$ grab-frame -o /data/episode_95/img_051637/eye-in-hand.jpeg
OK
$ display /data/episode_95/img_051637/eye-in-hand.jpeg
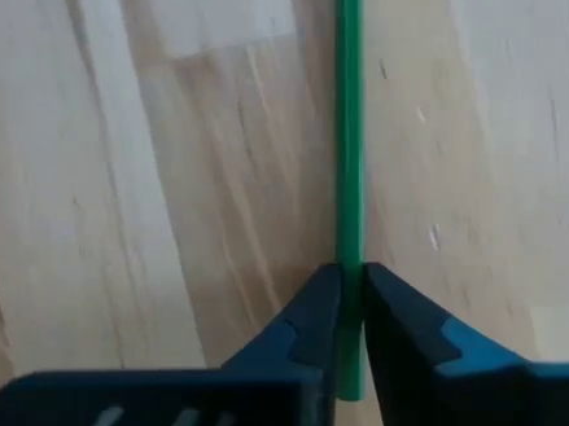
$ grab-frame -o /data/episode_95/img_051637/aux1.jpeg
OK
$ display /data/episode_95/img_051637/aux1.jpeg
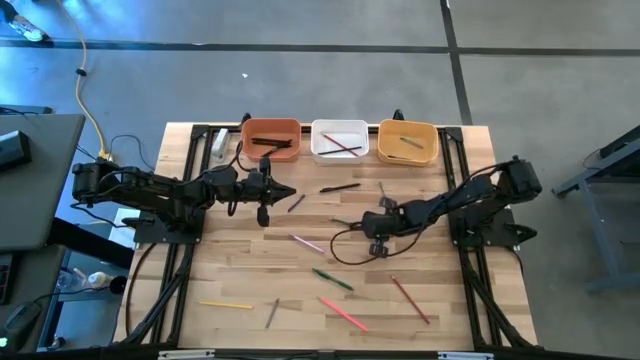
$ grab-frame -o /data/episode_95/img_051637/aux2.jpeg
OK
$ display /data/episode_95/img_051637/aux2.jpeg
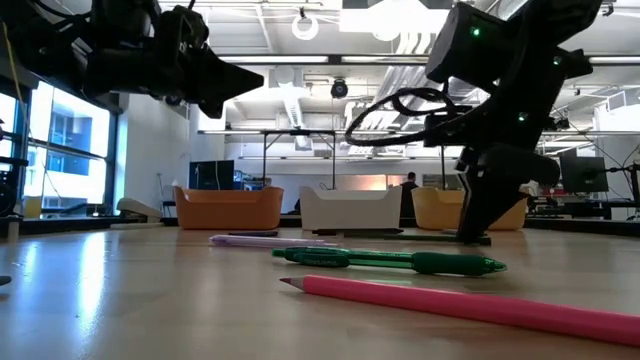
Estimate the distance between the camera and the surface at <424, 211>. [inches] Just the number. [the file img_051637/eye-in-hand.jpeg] 4.3
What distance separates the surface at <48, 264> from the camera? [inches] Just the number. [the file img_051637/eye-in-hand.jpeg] 4.1
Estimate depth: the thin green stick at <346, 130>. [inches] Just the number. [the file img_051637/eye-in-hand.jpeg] 4.2
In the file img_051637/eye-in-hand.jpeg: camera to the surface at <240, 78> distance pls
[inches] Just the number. 4.3
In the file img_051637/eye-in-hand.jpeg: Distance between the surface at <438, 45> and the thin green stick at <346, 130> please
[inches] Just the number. 1.4
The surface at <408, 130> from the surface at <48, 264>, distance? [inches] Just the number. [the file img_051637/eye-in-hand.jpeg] 3.8
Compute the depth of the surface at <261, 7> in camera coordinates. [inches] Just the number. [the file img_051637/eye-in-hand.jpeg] 4.3
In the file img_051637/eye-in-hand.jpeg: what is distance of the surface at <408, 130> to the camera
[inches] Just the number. 4.3
